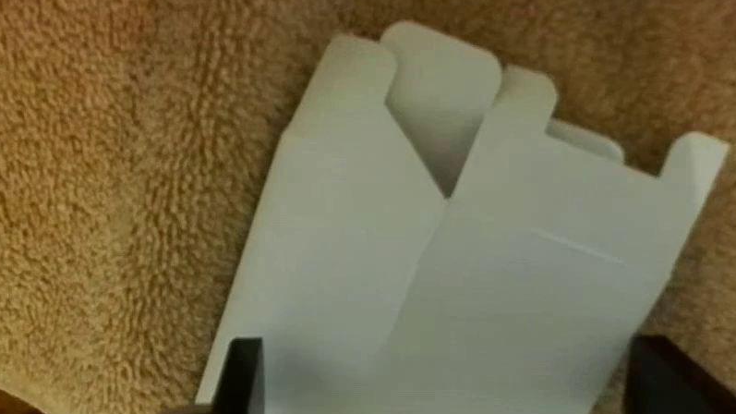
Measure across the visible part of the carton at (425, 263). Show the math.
Actual size ≈ 8.9 cm
Endpoints: (263, 187), (622, 356)
Size in the image = √((622 − 263)² + (356 − 187)²) = 397 px
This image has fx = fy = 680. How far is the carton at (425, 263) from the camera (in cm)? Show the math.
Depth = focal length × actual size / size in the image = 680 × 8.9 / 397 = 15.2 cm
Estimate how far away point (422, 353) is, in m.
0.153
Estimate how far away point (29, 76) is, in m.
0.160
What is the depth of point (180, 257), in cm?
17.4
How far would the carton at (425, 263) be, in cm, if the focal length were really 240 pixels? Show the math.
Depth = focal length × actual size / size in the image = 240 × 8.9 / 397 = 5.4 cm
